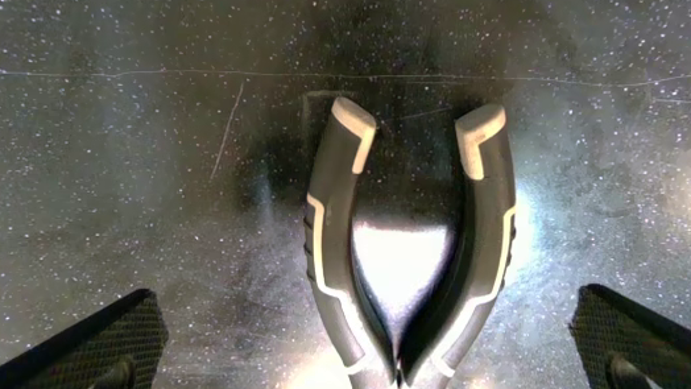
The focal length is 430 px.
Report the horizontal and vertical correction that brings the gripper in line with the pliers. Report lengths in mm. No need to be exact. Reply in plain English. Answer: 22 mm to the right and 26 mm down in the gripper's own frame.
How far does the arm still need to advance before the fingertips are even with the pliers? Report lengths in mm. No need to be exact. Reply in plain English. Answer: About 18 mm.
